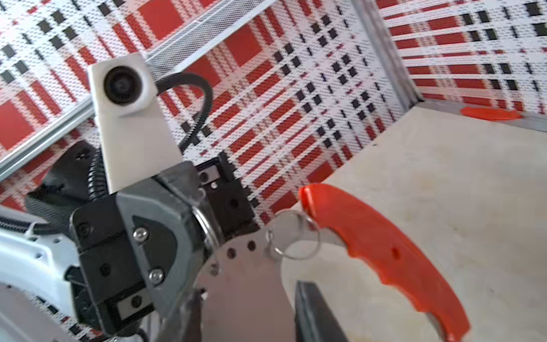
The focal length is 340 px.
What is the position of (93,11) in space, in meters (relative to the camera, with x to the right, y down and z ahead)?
(-0.358, -0.296, 0.619)

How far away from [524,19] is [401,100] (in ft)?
1.142

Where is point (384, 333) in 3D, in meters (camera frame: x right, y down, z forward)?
(0.136, 0.185, 0.475)

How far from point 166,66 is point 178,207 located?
22.85 inches

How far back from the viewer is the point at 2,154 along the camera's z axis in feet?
2.109

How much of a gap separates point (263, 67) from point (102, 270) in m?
0.632

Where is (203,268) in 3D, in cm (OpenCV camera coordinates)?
(-2.6, 3.3, 13.2)

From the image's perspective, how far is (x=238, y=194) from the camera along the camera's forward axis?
0.762 ft

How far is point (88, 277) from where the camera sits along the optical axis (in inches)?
7.43

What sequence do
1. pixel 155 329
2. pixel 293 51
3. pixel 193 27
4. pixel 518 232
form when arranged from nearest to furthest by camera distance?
pixel 518 232, pixel 155 329, pixel 193 27, pixel 293 51

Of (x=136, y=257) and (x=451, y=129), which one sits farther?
(x=451, y=129)

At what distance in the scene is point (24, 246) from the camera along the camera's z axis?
32.0 cm

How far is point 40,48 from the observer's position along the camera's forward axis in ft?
2.001

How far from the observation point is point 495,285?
0.445m

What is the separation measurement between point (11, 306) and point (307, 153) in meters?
0.624

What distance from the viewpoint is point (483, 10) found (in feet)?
1.895

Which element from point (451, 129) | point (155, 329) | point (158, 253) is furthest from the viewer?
point (451, 129)

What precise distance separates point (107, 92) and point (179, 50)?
0.509m

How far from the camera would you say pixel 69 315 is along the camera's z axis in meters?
0.310

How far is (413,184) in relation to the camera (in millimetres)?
641

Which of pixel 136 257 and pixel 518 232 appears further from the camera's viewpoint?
pixel 518 232

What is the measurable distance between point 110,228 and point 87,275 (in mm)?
26

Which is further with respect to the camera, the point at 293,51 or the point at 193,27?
the point at 293,51
